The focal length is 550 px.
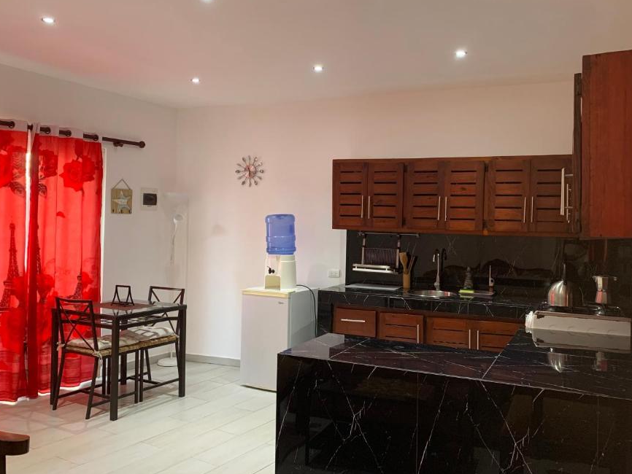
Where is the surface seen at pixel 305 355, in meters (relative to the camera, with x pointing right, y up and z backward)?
(-0.05, -0.52, -2.45)

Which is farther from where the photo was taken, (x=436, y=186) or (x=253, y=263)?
(x=253, y=263)

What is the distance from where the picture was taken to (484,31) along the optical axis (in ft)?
11.2

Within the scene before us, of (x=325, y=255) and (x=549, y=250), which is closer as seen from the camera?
(x=549, y=250)

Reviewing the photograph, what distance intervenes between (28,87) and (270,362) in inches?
124

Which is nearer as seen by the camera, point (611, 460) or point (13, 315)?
point (611, 460)

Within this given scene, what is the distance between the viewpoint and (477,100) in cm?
483

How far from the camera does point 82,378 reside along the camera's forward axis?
4.91 meters

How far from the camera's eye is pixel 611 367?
2.28 m

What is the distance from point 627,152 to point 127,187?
4.63 m

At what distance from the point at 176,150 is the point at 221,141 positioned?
58 centimetres

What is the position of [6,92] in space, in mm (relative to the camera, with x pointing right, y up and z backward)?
(-2491, 1165, -4389)

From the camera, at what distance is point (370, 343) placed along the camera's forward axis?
2714mm

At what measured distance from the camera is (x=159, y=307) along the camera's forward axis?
178 inches

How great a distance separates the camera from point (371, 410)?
7.53 feet

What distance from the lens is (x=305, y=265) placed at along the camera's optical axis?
553cm

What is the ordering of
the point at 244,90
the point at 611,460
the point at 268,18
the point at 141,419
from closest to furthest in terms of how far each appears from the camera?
1. the point at 611,460
2. the point at 268,18
3. the point at 141,419
4. the point at 244,90

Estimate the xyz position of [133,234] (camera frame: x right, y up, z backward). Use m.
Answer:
(-1.85, 0.03, -5.59)

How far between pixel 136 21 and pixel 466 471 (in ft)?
9.98

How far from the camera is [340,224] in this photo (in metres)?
5.06

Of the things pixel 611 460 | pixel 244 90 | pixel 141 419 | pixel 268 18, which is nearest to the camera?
pixel 611 460

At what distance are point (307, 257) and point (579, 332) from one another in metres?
2.86

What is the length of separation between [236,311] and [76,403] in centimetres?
185
